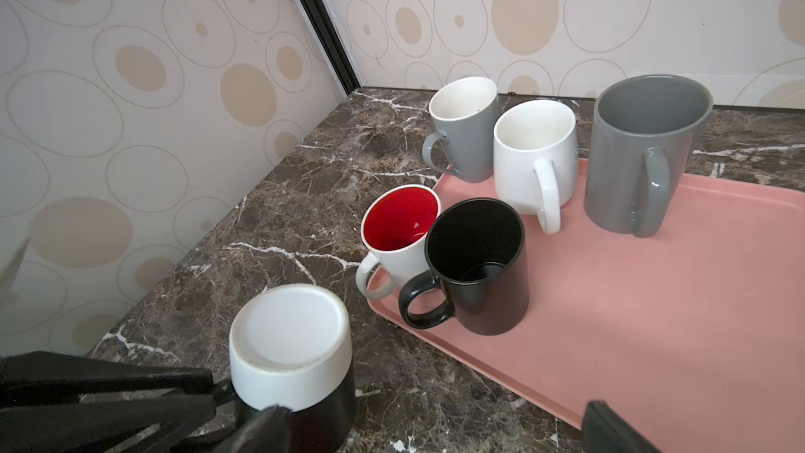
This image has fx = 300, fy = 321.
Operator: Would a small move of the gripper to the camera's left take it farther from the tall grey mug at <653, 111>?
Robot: Yes
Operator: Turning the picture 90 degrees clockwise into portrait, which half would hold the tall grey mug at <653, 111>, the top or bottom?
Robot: Bottom
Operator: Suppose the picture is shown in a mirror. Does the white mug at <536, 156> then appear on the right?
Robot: No
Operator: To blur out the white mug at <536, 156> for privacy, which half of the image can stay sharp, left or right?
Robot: Left
